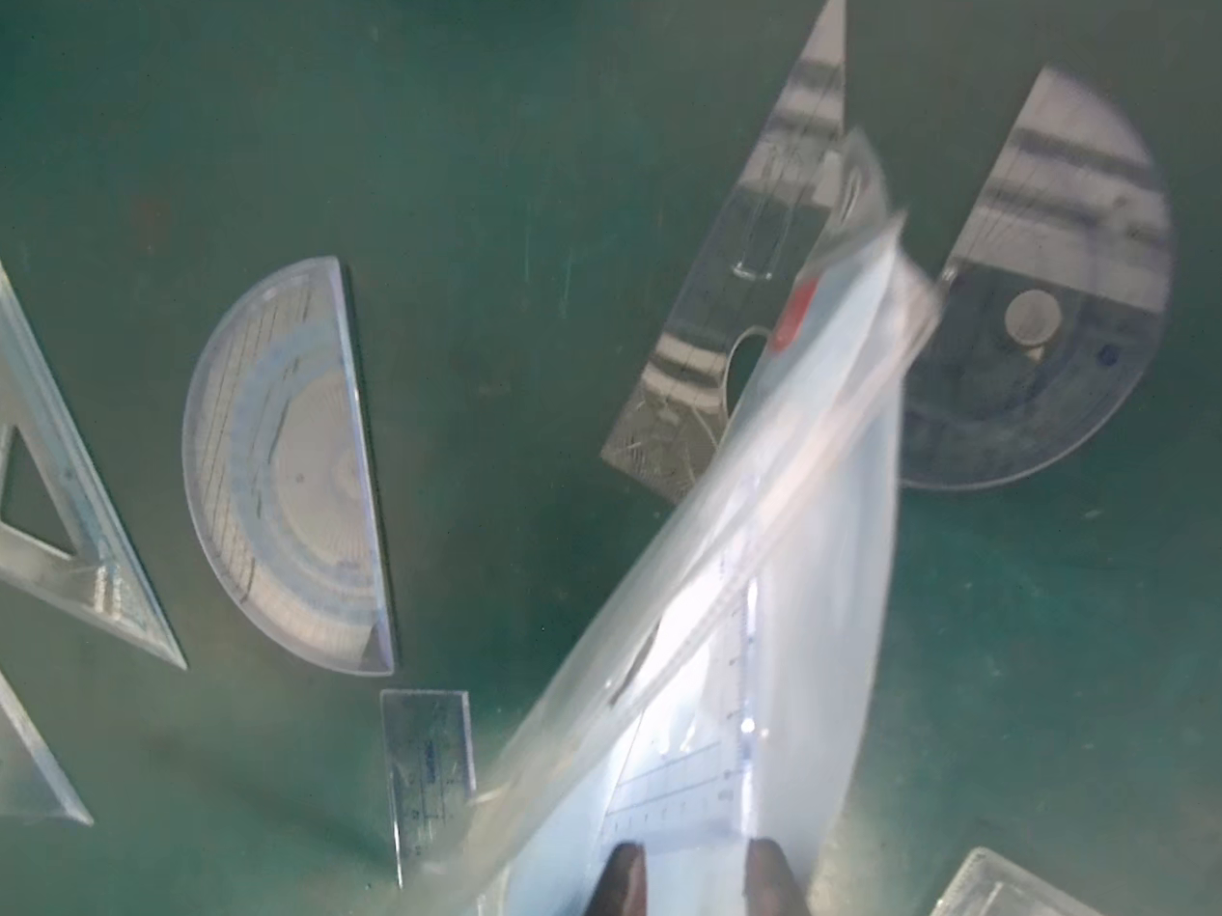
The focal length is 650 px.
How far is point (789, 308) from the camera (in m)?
0.16
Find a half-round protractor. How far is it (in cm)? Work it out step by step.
Location: (1034, 360)
Edge pixels: (947, 261), (1151, 359)
Size in the image = √((1151 − 947)² + (359 − 261)²) = 226 px
Actual size ≈ 5.0 cm
Depth = focal length × actual size / size in the image = 650 × 5.0 / 226 = 14.4 cm
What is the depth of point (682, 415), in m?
0.16
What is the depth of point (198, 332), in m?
0.18
